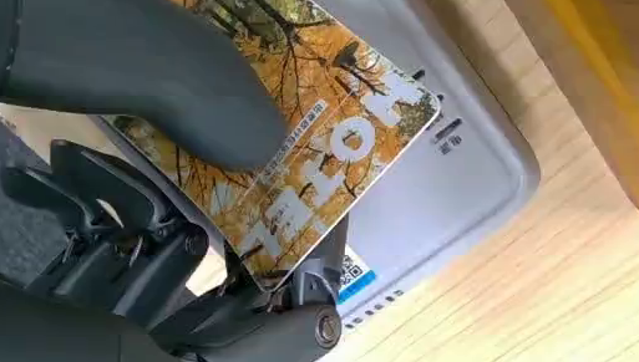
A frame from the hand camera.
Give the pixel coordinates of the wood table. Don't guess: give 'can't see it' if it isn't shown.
x=594, y=352
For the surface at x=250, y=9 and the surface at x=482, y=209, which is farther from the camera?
the surface at x=482, y=209
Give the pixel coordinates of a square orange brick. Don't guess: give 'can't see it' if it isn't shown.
can't see it
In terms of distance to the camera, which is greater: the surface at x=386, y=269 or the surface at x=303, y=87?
the surface at x=386, y=269
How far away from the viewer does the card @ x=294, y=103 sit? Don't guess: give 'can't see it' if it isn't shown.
12.2 centimeters
